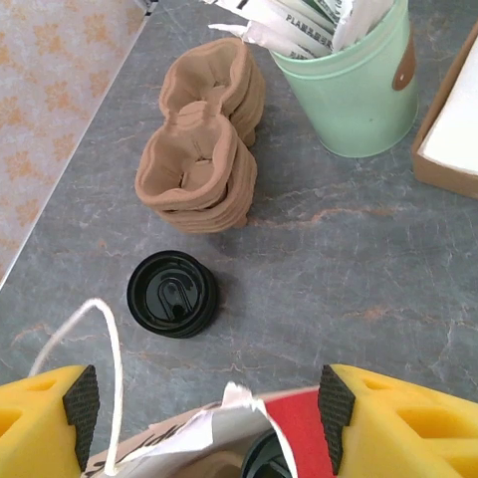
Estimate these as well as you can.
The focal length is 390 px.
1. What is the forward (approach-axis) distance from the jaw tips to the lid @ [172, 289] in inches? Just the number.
11.4
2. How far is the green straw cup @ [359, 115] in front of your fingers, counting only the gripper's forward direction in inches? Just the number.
11.3
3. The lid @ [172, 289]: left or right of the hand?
left
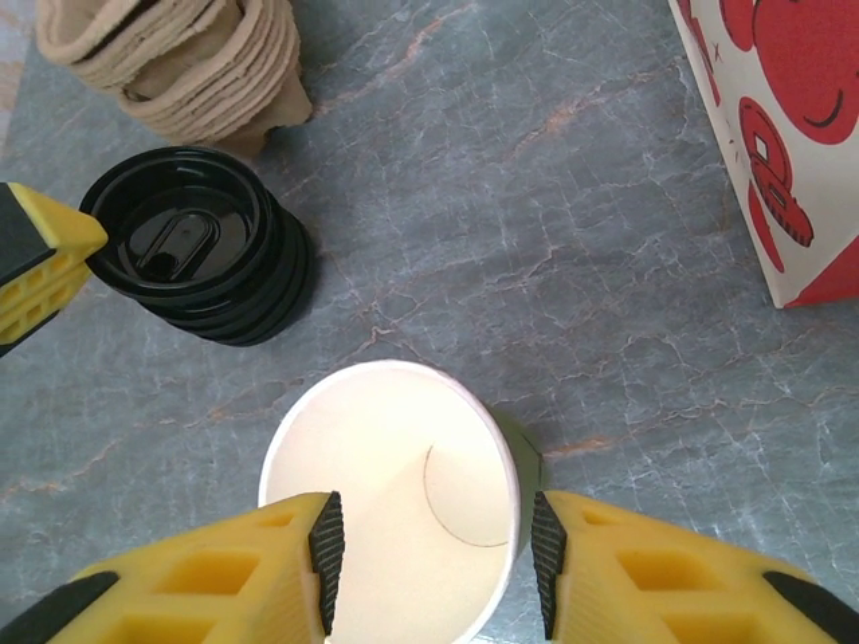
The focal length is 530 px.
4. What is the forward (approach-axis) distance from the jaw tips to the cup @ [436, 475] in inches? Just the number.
5.1
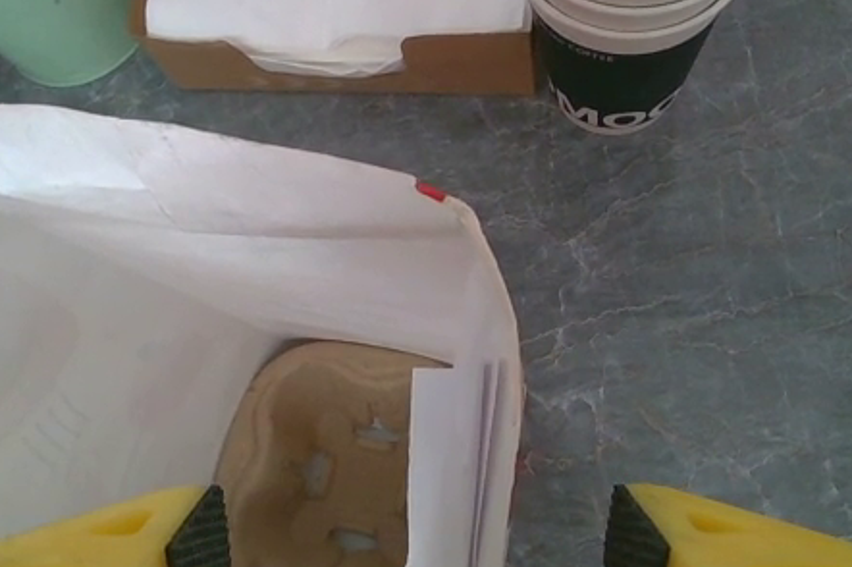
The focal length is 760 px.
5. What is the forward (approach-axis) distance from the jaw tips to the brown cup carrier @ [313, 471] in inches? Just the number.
7.3
